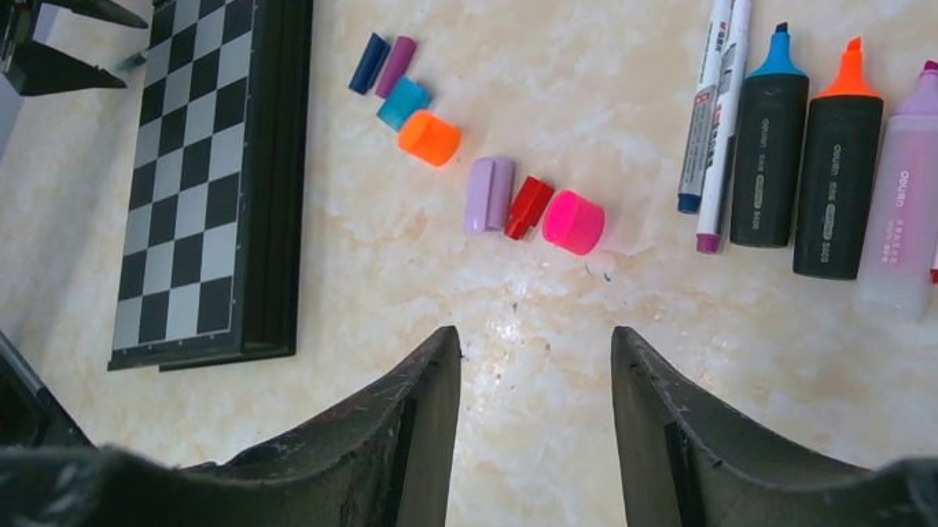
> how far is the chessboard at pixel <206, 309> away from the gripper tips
Distance is 12.7in.
